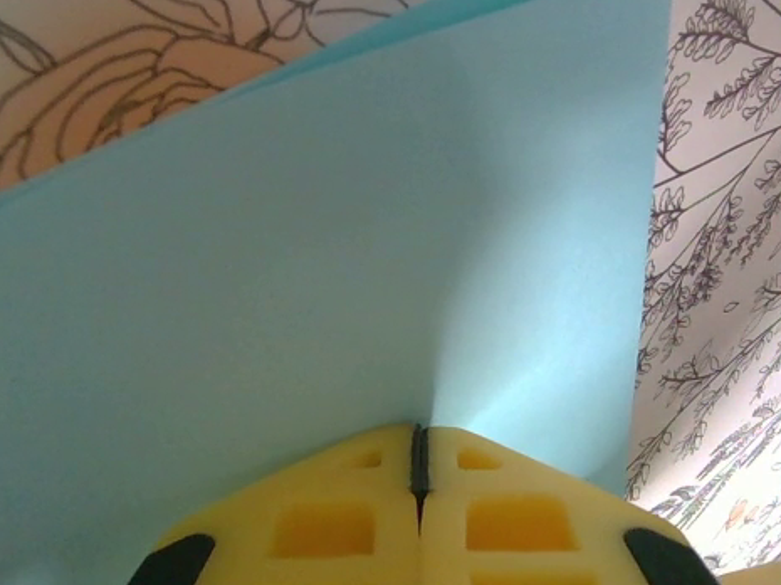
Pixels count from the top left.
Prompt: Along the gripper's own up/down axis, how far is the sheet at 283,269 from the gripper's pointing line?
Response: 3.9 cm up in the wrist view.

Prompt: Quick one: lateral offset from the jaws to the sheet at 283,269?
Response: That's 1.4 cm left.

